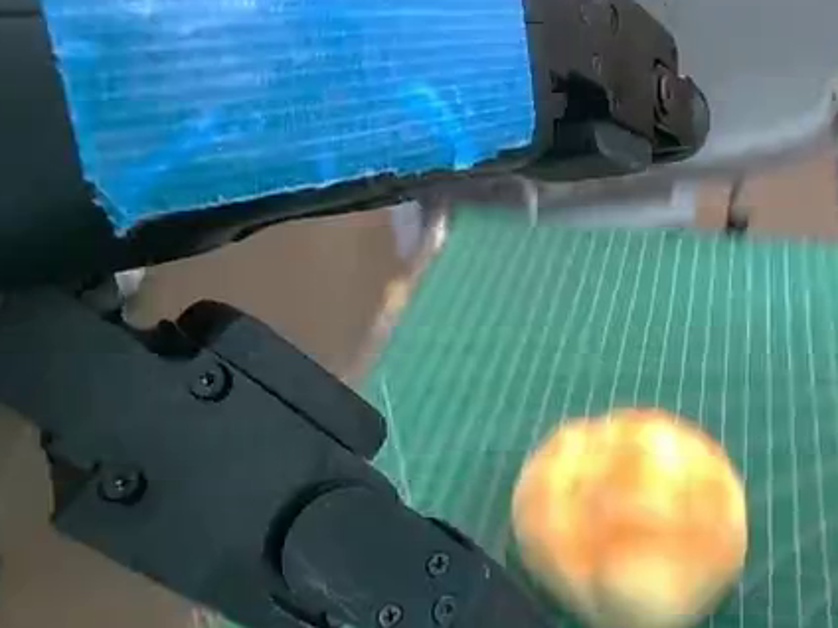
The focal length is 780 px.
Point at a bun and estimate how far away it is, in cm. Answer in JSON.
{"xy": [631, 524], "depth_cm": 23.4}
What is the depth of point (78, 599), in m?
1.077
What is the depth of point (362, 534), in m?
0.088
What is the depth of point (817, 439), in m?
0.317
